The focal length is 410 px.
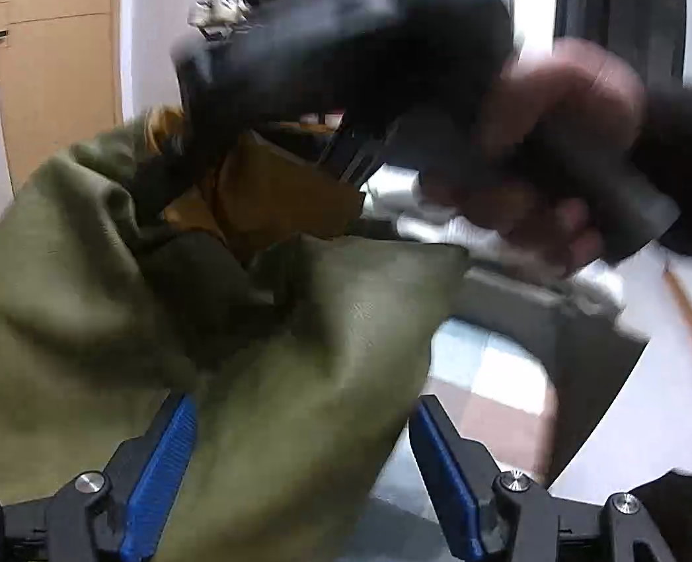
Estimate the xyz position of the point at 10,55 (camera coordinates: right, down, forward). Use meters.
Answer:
(-1.445, -1.043, 1.126)

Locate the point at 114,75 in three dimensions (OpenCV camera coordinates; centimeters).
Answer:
(-122.1, -114.0, 174.4)

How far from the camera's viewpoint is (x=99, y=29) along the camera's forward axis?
1.528 meters

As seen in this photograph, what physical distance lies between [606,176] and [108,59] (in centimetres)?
234.5

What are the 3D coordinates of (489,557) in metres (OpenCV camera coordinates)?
(0.031, 0.055, 0.064)

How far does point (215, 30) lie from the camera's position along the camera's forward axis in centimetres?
129.3

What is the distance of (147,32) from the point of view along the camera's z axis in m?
1.625

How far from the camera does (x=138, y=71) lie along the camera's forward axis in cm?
176.0

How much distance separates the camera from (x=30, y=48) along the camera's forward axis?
1.209m

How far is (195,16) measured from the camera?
125.4cm

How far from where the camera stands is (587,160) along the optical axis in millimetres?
117

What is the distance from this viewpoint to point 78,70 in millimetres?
1520

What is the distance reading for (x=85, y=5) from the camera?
54.48 inches
